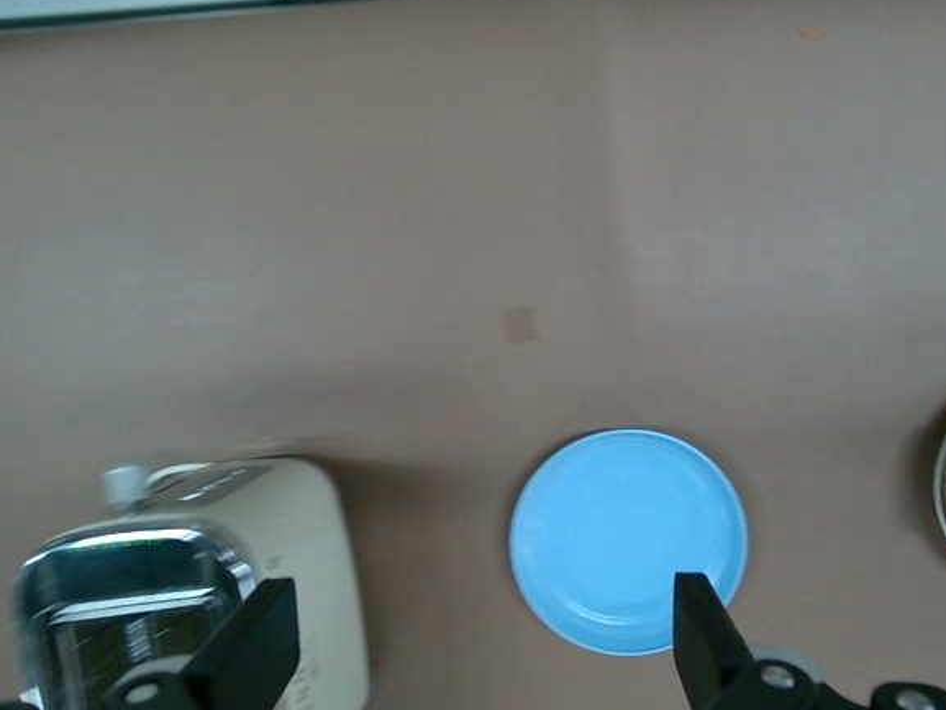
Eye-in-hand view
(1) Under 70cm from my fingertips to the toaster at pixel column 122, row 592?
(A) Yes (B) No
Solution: (A) Yes
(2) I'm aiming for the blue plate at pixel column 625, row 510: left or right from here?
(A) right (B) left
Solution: (A) right
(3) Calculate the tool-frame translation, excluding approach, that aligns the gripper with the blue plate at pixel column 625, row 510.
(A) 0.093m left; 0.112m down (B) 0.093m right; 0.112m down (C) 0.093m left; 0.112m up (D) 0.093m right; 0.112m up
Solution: (B) 0.093m right; 0.112m down
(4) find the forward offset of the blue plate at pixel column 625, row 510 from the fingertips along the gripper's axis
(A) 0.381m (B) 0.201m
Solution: (A) 0.381m
